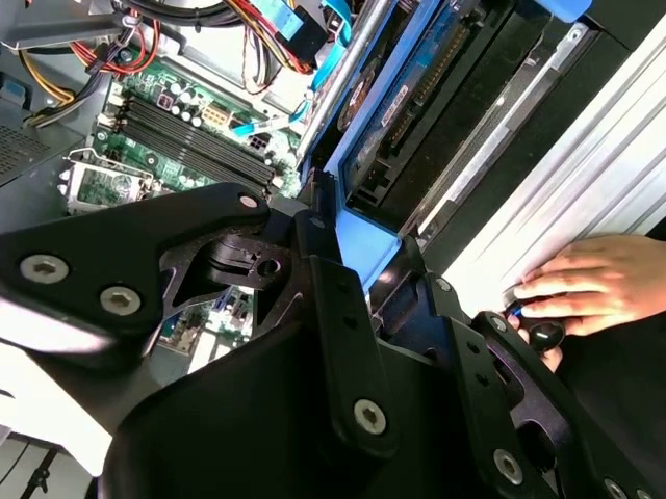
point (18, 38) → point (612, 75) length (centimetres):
28
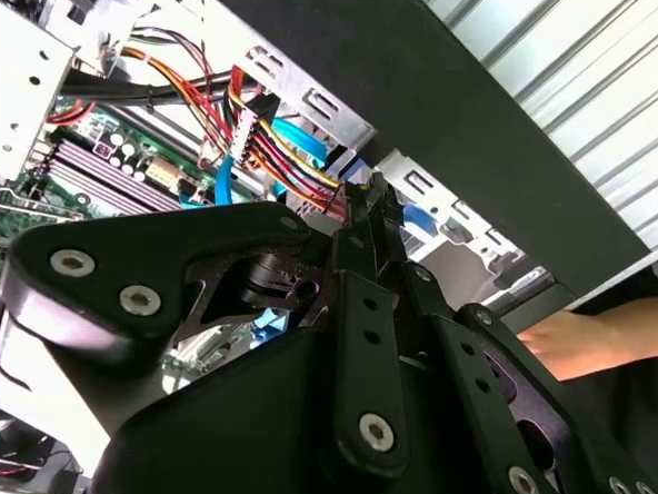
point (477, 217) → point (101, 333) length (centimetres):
15
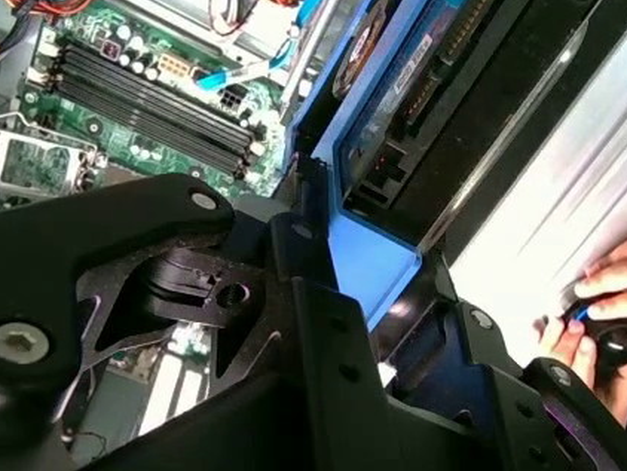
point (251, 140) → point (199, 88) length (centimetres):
5
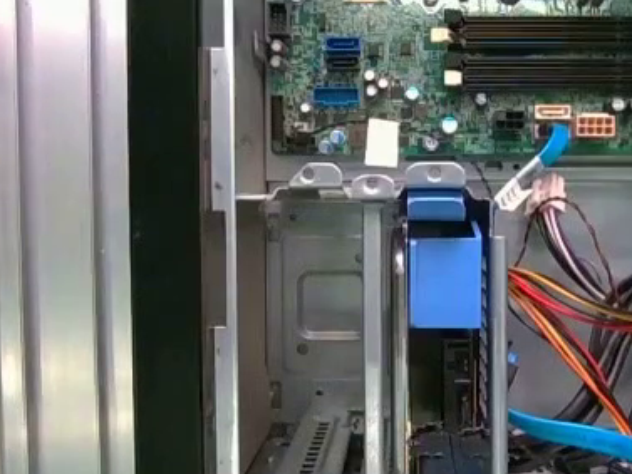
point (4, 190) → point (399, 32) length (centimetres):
23
